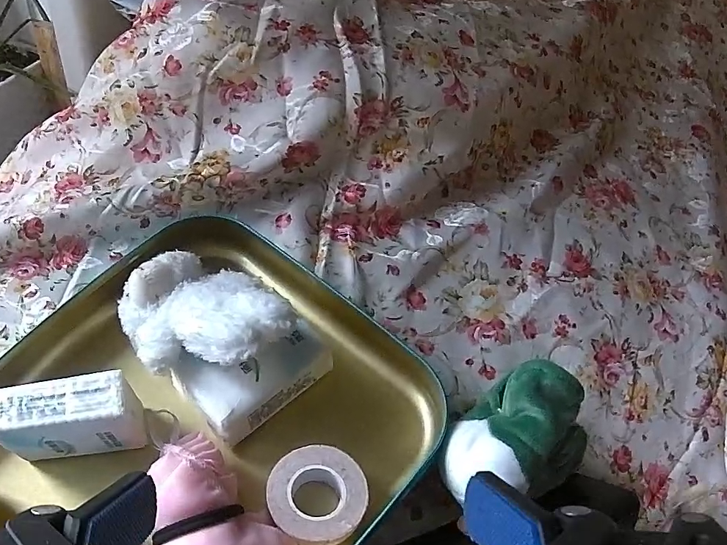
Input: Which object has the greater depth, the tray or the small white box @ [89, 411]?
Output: the tray
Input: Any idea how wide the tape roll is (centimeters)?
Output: 4.7 centimetres
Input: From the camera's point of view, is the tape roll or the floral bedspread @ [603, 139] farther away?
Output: the floral bedspread
